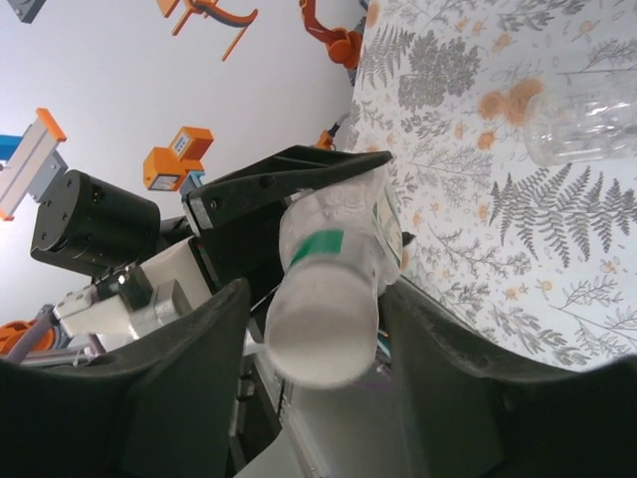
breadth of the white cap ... 1.5 inches
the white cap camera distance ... 5.5 inches
